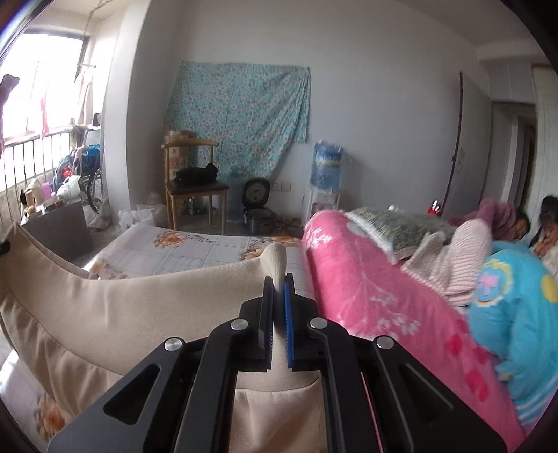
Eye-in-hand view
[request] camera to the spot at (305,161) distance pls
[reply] 1.89 m.
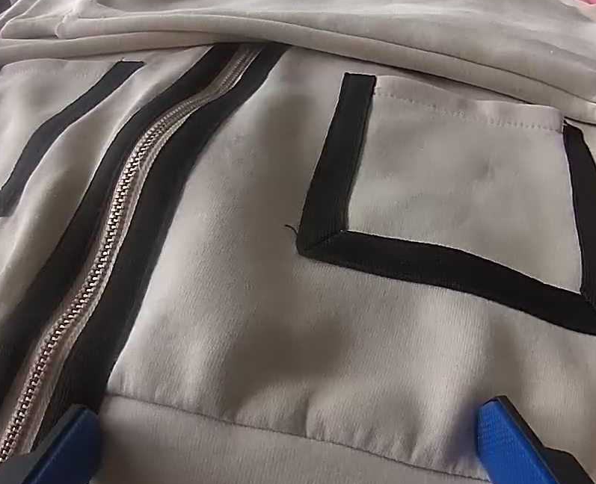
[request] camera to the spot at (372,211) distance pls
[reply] 0.16 m.
